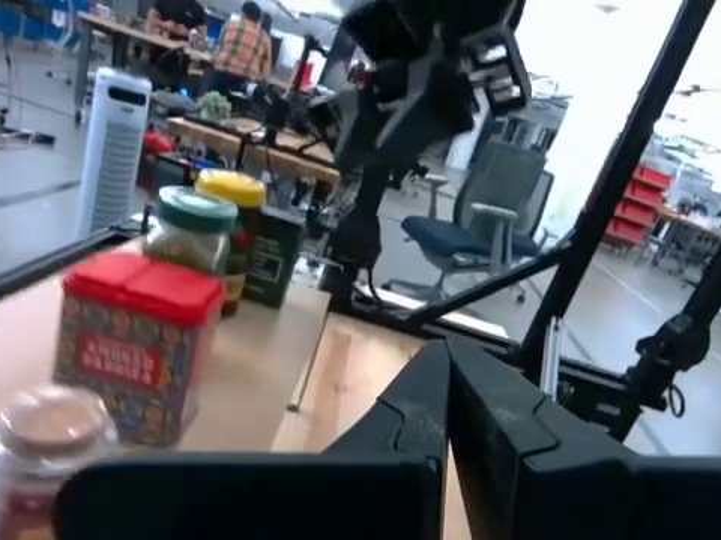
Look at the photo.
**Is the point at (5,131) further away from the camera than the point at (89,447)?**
yep

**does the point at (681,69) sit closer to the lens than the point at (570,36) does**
yep

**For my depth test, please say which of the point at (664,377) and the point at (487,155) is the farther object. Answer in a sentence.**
The more distant is the point at (487,155).

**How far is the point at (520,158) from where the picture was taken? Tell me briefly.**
3.24 meters, roughly.

